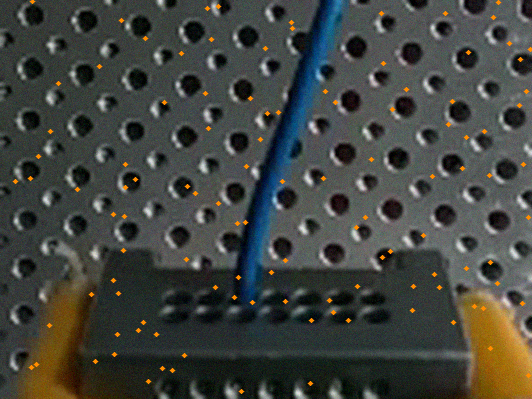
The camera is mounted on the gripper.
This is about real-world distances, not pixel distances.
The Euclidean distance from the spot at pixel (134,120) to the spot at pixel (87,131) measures 2.0 cm.
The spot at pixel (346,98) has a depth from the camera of 41.9 cm.
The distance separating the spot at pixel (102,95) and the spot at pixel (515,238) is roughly 16.5 cm.
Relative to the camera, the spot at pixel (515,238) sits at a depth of 40.9 cm.
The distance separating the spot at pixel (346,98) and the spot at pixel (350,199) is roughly 4.1 cm.
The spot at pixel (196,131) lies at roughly 40.5 cm from the camera.
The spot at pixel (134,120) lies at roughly 40.6 cm from the camera.
